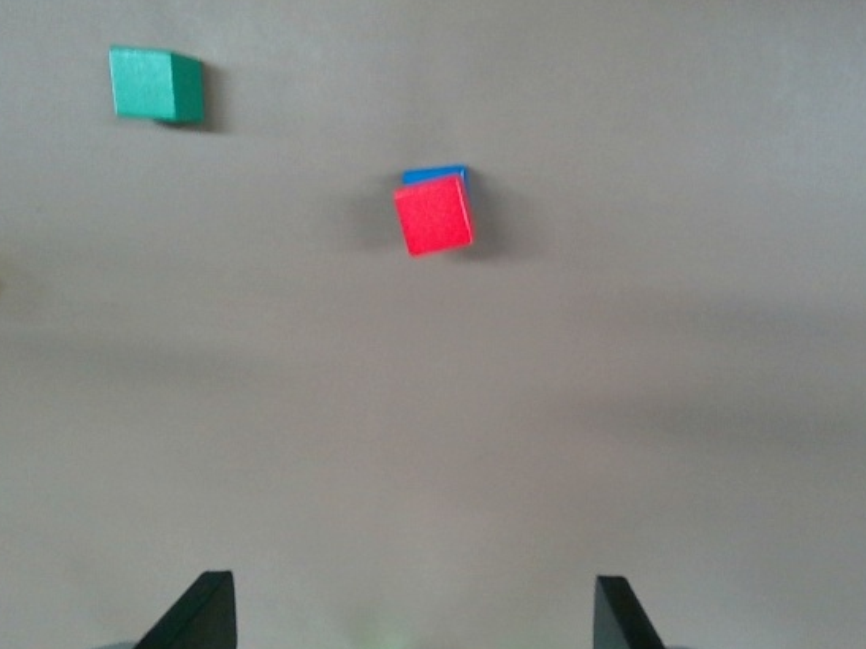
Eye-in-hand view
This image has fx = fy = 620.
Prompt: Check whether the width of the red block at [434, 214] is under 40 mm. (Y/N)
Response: N

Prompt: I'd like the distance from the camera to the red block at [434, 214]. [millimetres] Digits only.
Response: 442

